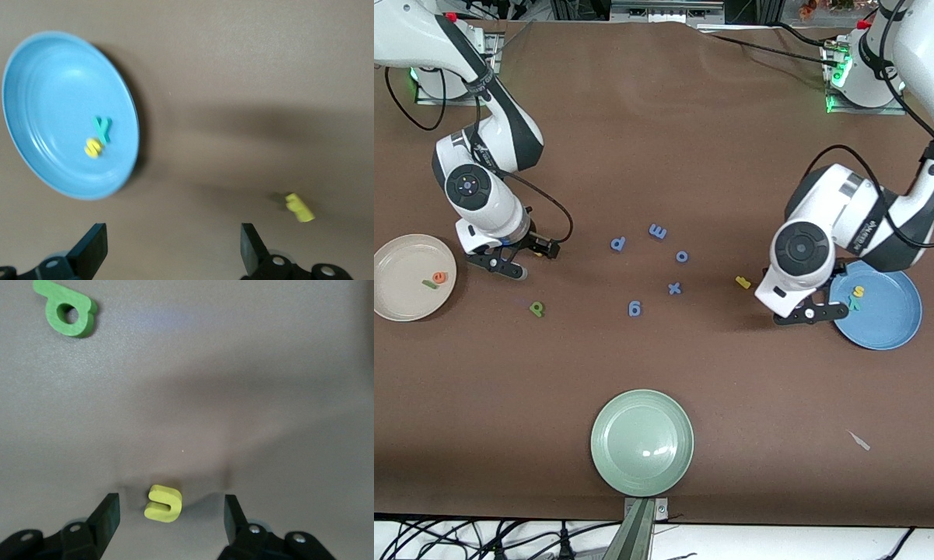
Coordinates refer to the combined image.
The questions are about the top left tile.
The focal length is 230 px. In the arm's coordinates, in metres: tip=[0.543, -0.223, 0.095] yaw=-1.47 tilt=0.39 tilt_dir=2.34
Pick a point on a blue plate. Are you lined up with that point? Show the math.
Blue plate: pixel (70, 113)
Spot straight below the gripper: (206, 169)
Gap right in the picture ~ -0.176 m
Gap up in the picture ~ 0.057 m
Picture right, in the arm's axes = (cos(yaw), sin(yaw)) = (cos(-1.47), sin(-1.47)) = (0.101, -0.995)
Picture up, in the arm's axes = (-sin(yaw), cos(yaw)) = (0.995, 0.101)
Move = gap right * picture right + gap up * picture up = -0.176 * (0.101, -0.995) + 0.057 * (0.995, 0.101) = (0.039, 0.181) m
Target = tip + move = (0.543, -0.223) + (0.039, 0.181) = (0.582, -0.042) m
Distance to move = sqrt(0.039**2 + 0.181**2) = 0.185 m
Lined up (within 0.02 m)? 0.185 >= 0.02, so no
